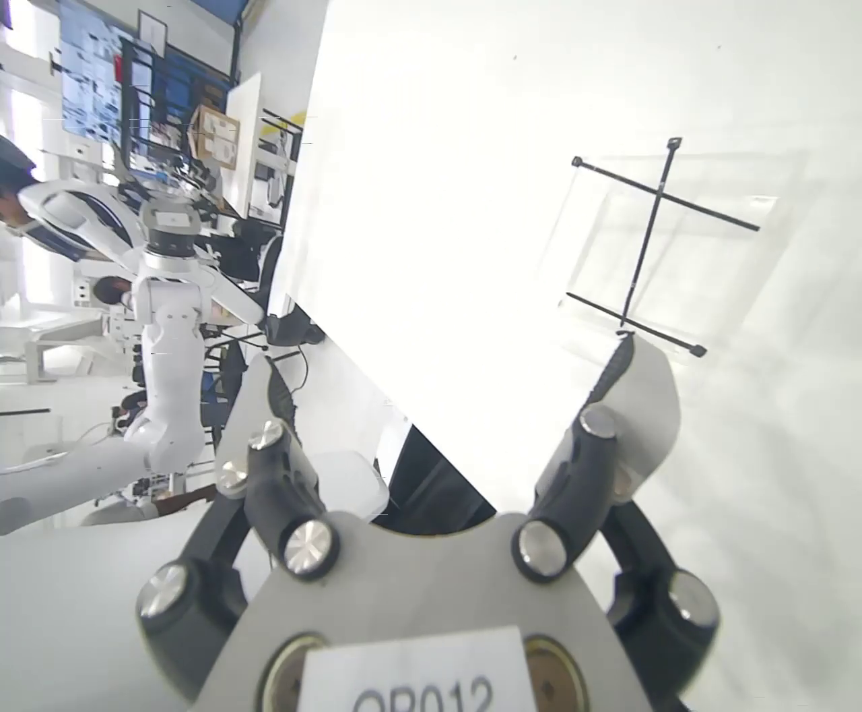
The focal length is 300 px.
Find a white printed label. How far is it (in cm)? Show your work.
Location: (477, 671)
Endpoints: (304, 669), (527, 669)
Apparent span = 527 - 304 = 223 px
Physical span ≈ 3.2 cm
Distance = focal length · physical span / apparent span = 300 · 3.2 / 223 = 4.3 cm
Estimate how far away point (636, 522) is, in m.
0.080
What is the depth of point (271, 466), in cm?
7.4
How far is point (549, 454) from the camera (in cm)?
22.6
